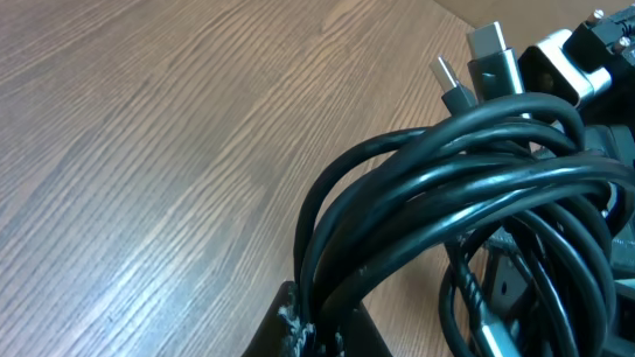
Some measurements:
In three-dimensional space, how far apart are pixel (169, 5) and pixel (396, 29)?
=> Estimated: 14.3in.
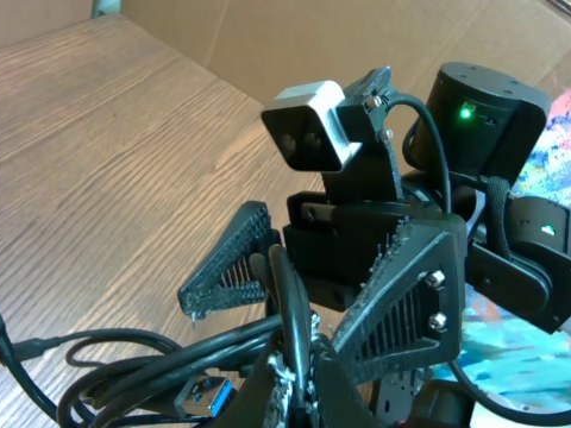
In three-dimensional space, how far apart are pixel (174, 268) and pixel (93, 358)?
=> Estimated: 5.6in.
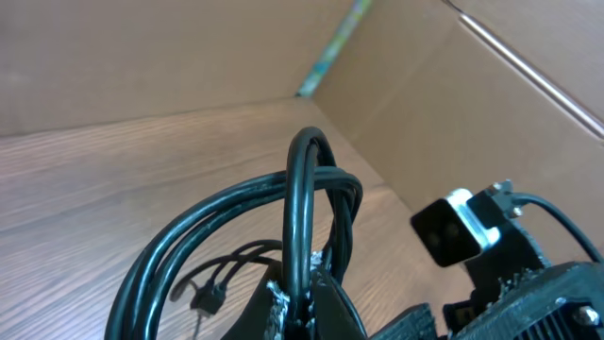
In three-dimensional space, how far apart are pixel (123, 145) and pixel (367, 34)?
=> Estimated: 26.0in.
